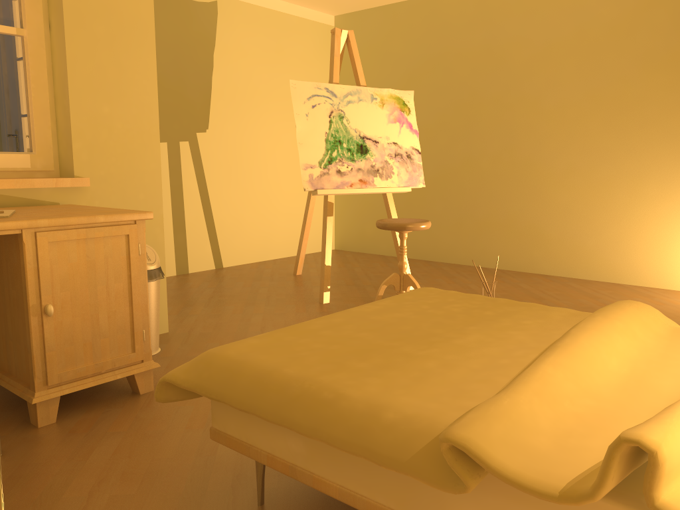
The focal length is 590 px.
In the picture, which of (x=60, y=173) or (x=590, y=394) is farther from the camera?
(x=60, y=173)

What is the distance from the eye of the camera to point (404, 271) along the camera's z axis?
3.76 meters

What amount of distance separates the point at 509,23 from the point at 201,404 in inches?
160

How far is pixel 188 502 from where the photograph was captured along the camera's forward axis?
5.19 ft

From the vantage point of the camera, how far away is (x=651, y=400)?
1200 mm

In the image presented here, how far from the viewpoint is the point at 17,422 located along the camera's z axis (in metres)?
2.07

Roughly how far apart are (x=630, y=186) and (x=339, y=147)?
2223mm

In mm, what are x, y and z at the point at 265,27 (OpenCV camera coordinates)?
(-674, -2053, 5316)

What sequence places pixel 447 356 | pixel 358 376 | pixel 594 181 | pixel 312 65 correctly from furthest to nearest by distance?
pixel 312 65 > pixel 594 181 > pixel 447 356 > pixel 358 376

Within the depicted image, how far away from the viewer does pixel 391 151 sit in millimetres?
4193

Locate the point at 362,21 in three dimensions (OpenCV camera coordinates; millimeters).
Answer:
(225, -2289, 5774)

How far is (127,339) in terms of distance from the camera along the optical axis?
2.26 meters

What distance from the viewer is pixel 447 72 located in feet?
17.2

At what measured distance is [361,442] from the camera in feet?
3.71

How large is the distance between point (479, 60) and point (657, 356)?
4.07 m

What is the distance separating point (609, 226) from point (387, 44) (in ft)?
8.72

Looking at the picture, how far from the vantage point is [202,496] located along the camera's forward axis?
5.28 feet

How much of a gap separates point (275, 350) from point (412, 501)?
1.73 ft

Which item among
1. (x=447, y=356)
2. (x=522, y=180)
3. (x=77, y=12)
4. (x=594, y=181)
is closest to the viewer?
(x=447, y=356)

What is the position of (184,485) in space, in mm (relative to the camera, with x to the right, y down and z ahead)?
(-440, 652, 1664)

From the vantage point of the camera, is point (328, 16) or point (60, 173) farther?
point (328, 16)

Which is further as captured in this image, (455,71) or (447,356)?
(455,71)

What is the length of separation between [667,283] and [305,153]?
2.79 metres
